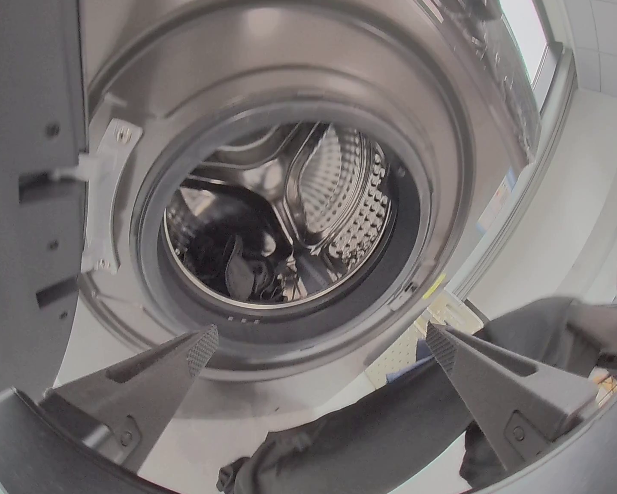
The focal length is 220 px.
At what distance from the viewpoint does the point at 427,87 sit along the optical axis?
0.505 ft

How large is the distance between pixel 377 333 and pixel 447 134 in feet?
1.117

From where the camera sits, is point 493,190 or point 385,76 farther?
point 493,190

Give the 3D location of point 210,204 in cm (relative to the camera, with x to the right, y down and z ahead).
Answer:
(-21.2, -8.8, 45.1)

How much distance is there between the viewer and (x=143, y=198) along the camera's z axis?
13.7cm

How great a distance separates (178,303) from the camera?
0.215m

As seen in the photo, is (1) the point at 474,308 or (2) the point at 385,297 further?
(1) the point at 474,308

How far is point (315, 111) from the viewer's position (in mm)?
138

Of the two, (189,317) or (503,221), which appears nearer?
(189,317)

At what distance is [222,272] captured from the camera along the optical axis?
380 mm

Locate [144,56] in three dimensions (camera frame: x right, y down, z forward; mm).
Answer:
(-104, -112, 87)

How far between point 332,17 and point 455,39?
0.117m

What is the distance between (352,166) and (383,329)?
36.9cm

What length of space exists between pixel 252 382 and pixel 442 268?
1.198 feet

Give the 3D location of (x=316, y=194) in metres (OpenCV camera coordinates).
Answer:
(0.020, -0.126, 0.527)

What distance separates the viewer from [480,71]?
0.141 meters

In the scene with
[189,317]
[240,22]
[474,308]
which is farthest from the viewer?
[474,308]

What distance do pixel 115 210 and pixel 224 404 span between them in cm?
41.1

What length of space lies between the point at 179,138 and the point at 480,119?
0.288 meters

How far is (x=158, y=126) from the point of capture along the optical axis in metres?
0.118

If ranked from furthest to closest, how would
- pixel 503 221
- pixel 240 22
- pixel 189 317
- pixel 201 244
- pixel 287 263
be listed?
pixel 503 221 > pixel 287 263 > pixel 201 244 > pixel 189 317 > pixel 240 22

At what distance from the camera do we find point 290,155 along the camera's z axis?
0.426m

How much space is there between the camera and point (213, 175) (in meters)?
0.409
